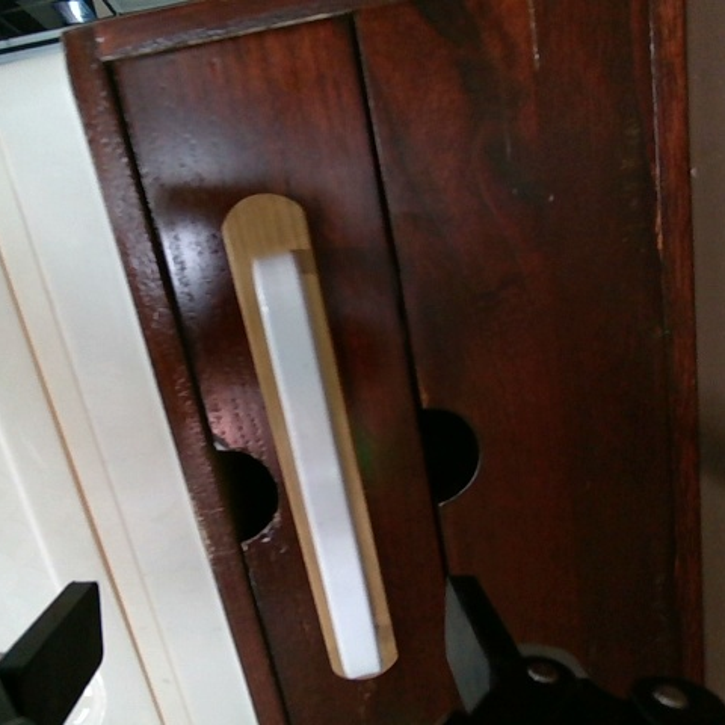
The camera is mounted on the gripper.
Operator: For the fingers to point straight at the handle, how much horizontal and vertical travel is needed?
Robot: 1.2 cm right, then 2.0 cm up
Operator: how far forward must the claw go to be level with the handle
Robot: approximately 3.4 cm
